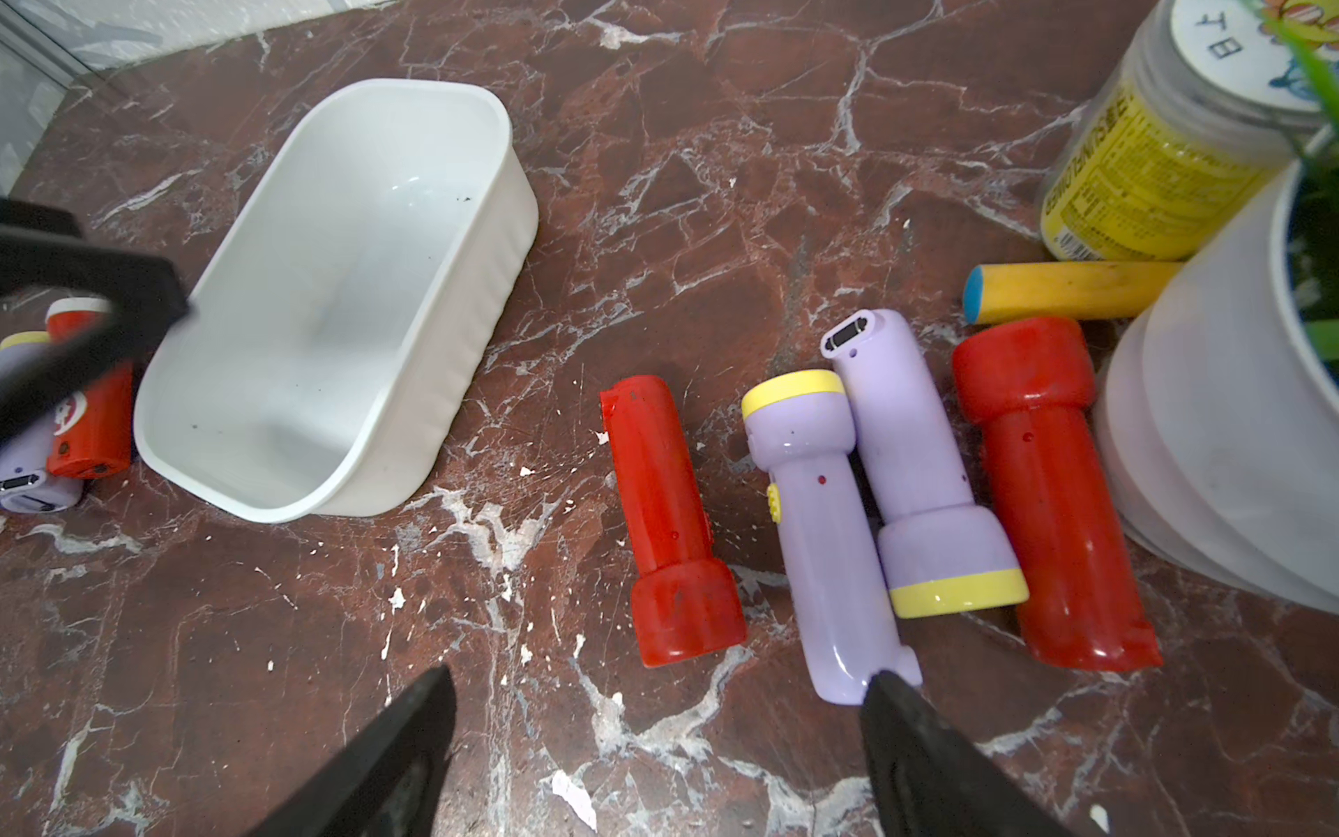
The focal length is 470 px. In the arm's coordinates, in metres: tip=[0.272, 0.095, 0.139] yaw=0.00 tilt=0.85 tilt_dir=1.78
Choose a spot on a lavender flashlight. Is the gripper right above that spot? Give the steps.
Lavender flashlight: at (950, 565)
Spot straight below the gripper: (712, 653)
Error right in the image ≈ 0.087 m
Error up in the image ≈ 0.029 m
Image right, in the arm's axes = (cos(yaw), sin(yaw)) = (cos(0.00), sin(0.00)) = (1.000, 0.000)
Image up, in the arm's axes = (-sin(yaw), cos(yaw)) = (0.000, 1.000)
Move = error right × image right + error up × image up = 0.087 × (1.000, 0.000) + 0.029 × (0.000, 1.000) = (0.087, 0.029) m
Target = tip + move = (0.272, 0.095) + (0.087, 0.029) = (0.359, 0.124) m
Distance to move = √(0.087² + 0.029²) = 0.092 m
Lined up (within 0.02 m)? 0.092 ≥ 0.02, so no
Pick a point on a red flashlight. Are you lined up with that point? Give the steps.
Red flashlight: at (685, 597)
Spot straight below the gripper: (712, 653)
Error right in the image ≈ -0.010 m
Error up in the image ≈ 0.019 m
Image right, in the arm's axes = (cos(yaw), sin(yaw)) = (cos(0.00), sin(0.00)) = (1.000, 0.000)
Image up, in the arm's axes = (-sin(yaw), cos(yaw)) = (0.000, 1.000)
Move = error right × image right + error up × image up = -0.010 × (1.000, 0.000) + 0.019 × (0.000, 1.000) = (-0.010, 0.019) m
Target = tip + move = (0.272, 0.095) + (-0.010, 0.019) = (0.262, 0.114) m
Distance to move = √((-0.010)² + 0.019²) = 0.021 m
Lined up (within 0.02 m)? 0.021 ≥ 0.02, so no
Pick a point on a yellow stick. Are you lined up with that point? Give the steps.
Yellow stick: at (1048, 289)
Spot straight below the gripper: (712, 653)
Error right in the image ≈ 0.152 m
Error up in the image ≈ 0.139 m
Image right, in the arm's axes = (cos(yaw), sin(yaw)) = (cos(0.00), sin(0.00)) = (1.000, 0.000)
Image up, in the arm's axes = (-sin(yaw), cos(yaw)) = (0.000, 1.000)
Move = error right × image right + error up × image up = 0.152 × (1.000, 0.000) + 0.139 × (0.000, 1.000) = (0.152, 0.139) m
Target = tip + move = (0.272, 0.095) + (0.152, 0.139) = (0.424, 0.234) m
Distance to move = √(0.152² + 0.139²) = 0.206 m
Lined up (within 0.02 m)? 0.206 ≥ 0.02, so no
